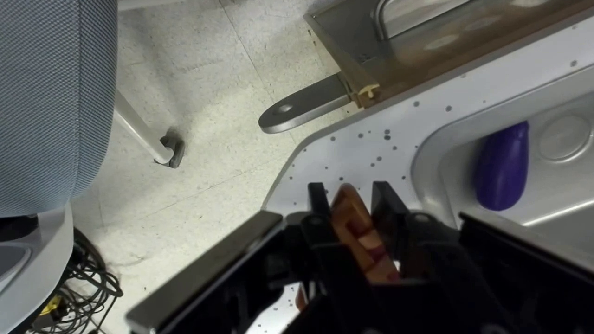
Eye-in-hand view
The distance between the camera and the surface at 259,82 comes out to 84 centimeters.
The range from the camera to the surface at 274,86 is 85 centimeters.
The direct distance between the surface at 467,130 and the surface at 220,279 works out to 16 centimeters.
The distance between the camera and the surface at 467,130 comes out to 19 centimeters.
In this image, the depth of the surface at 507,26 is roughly 21 centimeters.
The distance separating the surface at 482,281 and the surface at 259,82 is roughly 81 centimeters.
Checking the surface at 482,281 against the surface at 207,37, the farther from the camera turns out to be the surface at 207,37.
